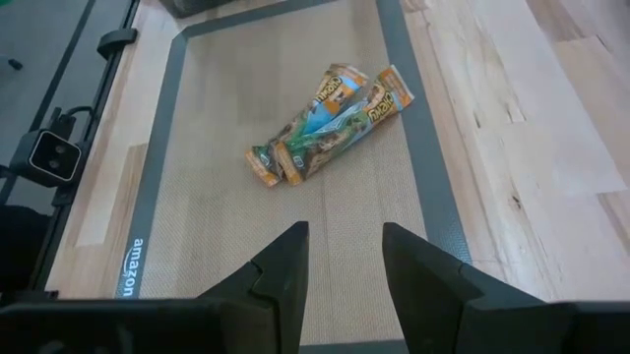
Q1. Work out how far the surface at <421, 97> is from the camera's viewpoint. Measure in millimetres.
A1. It's about 301mm away.

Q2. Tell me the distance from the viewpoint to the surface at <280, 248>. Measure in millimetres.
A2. Roughly 83mm from the viewpoint.

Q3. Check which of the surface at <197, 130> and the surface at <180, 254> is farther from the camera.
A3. The surface at <197, 130>, by depth.

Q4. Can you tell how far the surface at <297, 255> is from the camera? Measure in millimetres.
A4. 79mm or so.

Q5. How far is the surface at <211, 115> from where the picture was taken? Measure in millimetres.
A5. Depth: 356mm.

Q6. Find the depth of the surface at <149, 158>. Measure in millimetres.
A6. The camera is 348mm from the surface at <149, 158>.

